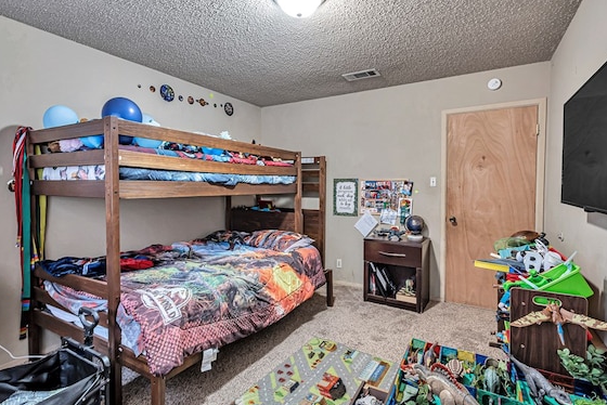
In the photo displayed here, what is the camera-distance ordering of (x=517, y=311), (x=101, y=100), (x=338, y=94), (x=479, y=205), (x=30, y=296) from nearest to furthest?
(x=517, y=311) < (x=30, y=296) < (x=101, y=100) < (x=479, y=205) < (x=338, y=94)

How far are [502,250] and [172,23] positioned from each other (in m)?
2.86

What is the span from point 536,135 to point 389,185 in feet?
4.86

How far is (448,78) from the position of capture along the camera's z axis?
3344 mm

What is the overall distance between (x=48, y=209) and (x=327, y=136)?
3.02m

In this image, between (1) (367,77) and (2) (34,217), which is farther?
(1) (367,77)

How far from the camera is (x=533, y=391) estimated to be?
4.19 feet

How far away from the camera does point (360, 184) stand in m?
3.91

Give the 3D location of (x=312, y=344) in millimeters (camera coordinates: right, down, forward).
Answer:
(74, 1146, 2544)

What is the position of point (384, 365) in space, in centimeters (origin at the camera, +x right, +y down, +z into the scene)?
(58, 116, 226)

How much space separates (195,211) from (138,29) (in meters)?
1.94

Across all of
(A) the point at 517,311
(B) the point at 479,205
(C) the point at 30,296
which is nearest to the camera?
(A) the point at 517,311

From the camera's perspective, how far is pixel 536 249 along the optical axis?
1.99 m

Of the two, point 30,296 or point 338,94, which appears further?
point 338,94

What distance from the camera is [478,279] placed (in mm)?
3323

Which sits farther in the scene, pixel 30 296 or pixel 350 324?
pixel 350 324

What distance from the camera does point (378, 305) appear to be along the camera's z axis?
11.2 feet

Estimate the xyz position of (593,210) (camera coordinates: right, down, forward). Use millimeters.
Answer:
(1305, 34, 1408)

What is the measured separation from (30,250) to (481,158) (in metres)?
4.04

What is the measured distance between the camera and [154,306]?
5.59ft

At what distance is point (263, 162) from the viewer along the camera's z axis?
3.06 meters

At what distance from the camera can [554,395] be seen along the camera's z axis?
121 centimetres

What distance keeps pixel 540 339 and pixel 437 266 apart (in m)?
2.14
